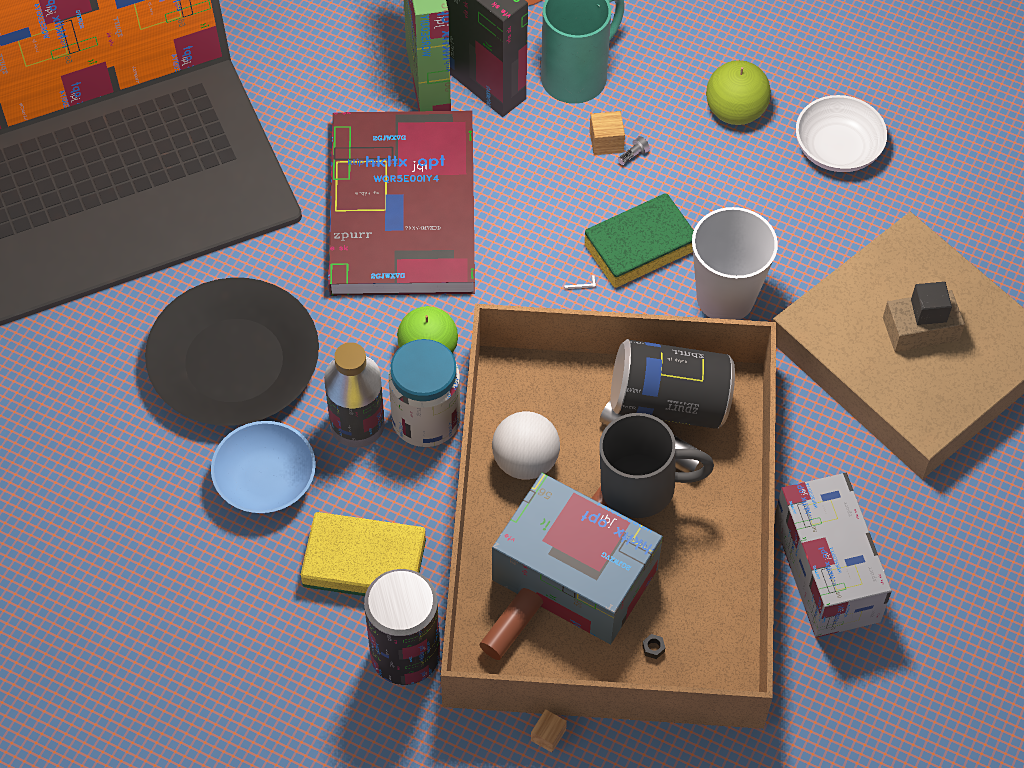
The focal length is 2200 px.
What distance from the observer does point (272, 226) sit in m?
2.316

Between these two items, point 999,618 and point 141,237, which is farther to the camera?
point 141,237

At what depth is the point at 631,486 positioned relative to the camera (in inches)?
81.57

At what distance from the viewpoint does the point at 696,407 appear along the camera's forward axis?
2.141 m

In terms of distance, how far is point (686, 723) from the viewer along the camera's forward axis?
204.9 cm

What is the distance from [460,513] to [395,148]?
47.3cm

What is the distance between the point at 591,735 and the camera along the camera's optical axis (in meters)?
2.042

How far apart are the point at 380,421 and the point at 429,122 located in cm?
37.4

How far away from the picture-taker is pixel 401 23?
2470 millimetres

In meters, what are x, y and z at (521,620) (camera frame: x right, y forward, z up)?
(0.009, 2.073, -0.223)

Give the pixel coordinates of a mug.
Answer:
[643, 465]

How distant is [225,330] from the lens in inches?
88.91

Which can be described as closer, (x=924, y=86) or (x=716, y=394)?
(x=716, y=394)

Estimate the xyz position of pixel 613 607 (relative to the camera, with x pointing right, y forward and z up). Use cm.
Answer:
(9.3, 202.6, -20.6)

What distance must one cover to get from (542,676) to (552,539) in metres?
0.130

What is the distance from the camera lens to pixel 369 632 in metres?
2.001

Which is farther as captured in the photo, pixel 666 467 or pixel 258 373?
pixel 258 373

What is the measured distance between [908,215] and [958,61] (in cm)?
25.6
